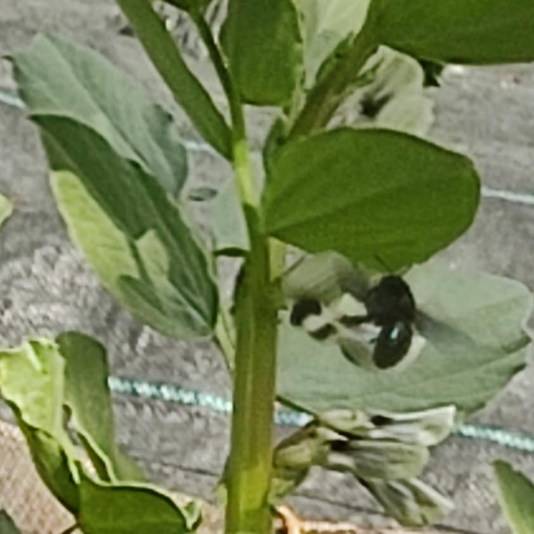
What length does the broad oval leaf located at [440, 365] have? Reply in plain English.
The longest visible dimension of the broad oval leaf located at [440, 365] is 64 mm.
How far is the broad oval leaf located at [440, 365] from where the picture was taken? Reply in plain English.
The range from the camera to the broad oval leaf located at [440, 365] is 540 mm.
